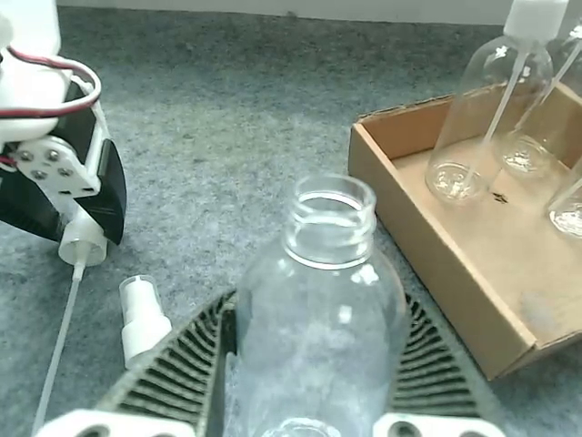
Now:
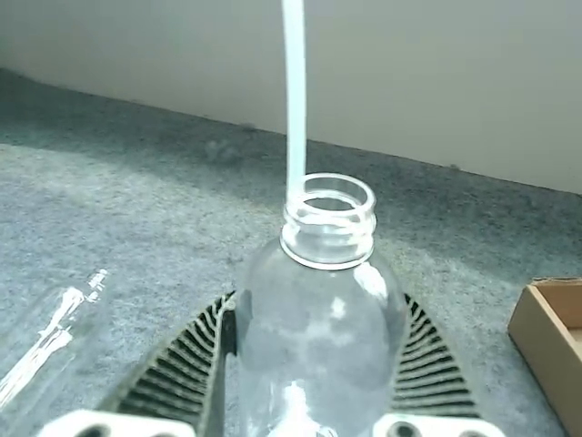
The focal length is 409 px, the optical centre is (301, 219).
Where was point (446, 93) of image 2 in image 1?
out of view
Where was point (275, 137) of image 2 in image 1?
[81, 13]
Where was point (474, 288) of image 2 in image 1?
[317, 139]
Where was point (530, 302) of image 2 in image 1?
[358, 141]
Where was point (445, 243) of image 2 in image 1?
[286, 100]
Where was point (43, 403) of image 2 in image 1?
out of view
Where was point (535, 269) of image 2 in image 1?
[373, 108]
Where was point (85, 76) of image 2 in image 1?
out of view
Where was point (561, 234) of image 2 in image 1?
[397, 67]
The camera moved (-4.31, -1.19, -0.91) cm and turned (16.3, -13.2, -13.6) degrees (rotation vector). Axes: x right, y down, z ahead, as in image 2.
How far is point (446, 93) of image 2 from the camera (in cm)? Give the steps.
Same point in image 1: out of view, so can't triangulate
Estimated depth ≈ 41.2 cm
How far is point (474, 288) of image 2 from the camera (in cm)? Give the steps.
Same point in image 1: (317, 139)
Lens distortion: small
Without the rotation = (317, 139) rotated by (-16.3, 13.2, 13.6) degrees = (418, 273)
Disparity in x = 418 − 474 = -56 px
Pixels from centre = 418 − 301 = 117 px
Depth = (focal length × move right − pixels from centre × move ahead) ÷ disparity = (409 × (-4.31) − 117 × (-0.91)) ÷ (-56) = (-1762.79 − (-106.47)) ÷ (-56) = -1656.32 ÷ (-56) = 29.6 cm
